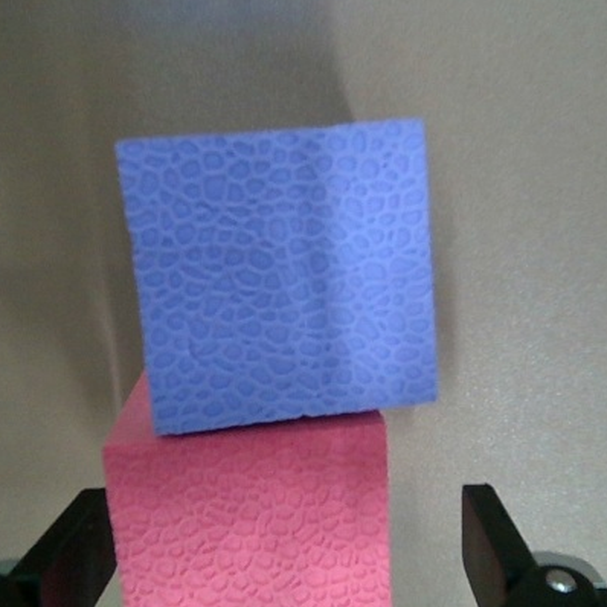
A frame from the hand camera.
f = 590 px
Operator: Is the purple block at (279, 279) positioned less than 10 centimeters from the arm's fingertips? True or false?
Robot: True.
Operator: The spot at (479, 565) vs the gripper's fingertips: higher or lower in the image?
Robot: In the image, the spot at (479, 565) appears lower than the gripper's fingertips.
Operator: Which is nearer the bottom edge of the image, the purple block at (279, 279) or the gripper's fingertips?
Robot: The gripper's fingertips are nearer the bottom of the image than the purple block at (279, 279).
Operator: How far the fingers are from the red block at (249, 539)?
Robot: About 1.7 inches straight-line.
